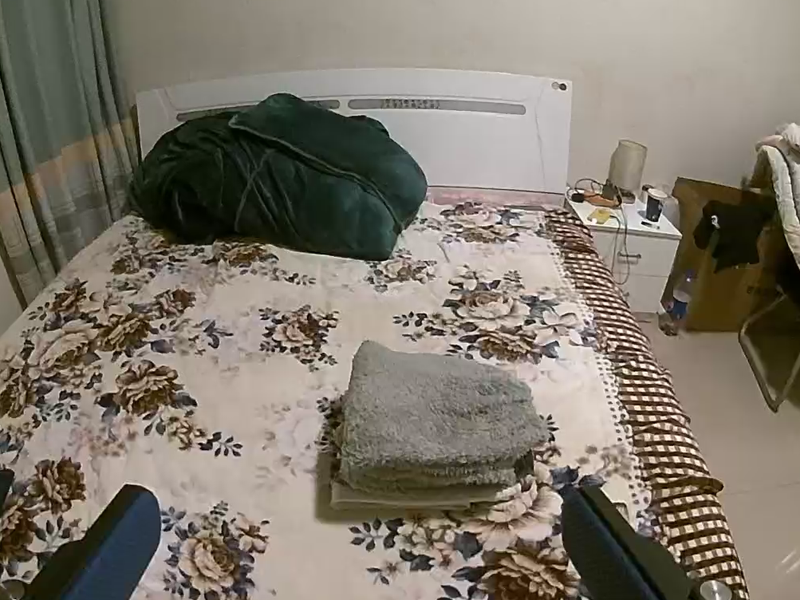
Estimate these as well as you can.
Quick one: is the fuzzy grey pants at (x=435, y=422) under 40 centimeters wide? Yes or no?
Yes

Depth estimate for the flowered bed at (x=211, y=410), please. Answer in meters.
0.851 meters

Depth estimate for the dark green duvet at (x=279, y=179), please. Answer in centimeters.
132.5 centimeters

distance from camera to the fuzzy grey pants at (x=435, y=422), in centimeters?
69.5 centimeters

